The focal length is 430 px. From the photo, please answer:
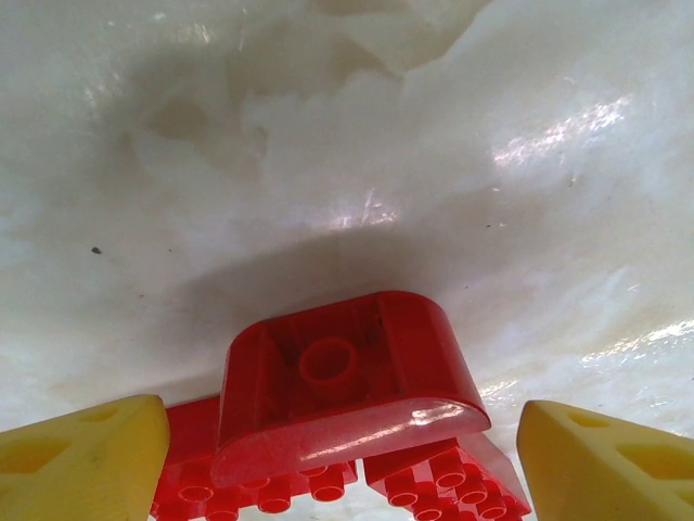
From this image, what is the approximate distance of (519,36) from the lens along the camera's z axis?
75 mm

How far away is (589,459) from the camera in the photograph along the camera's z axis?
2.72 inches

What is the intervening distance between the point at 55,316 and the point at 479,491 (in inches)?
5.00

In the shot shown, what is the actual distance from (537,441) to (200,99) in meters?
0.093

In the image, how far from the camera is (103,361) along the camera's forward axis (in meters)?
0.114

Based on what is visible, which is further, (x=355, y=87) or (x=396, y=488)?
(x=396, y=488)

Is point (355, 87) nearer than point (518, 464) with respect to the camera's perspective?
Yes

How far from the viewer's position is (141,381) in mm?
119

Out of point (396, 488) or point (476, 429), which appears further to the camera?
point (396, 488)

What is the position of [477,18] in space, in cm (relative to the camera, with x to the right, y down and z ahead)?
(2.4, -4.2, 7.2)

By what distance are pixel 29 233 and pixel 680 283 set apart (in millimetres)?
161

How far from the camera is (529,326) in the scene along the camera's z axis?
0.121 metres

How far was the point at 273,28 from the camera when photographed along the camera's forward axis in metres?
0.070

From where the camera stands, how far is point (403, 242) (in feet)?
0.325

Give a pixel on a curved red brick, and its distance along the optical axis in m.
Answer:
(347,375), 0.088 m

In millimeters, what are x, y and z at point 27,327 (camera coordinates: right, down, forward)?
(-77, 16, 104)

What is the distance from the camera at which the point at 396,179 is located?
8.9 cm
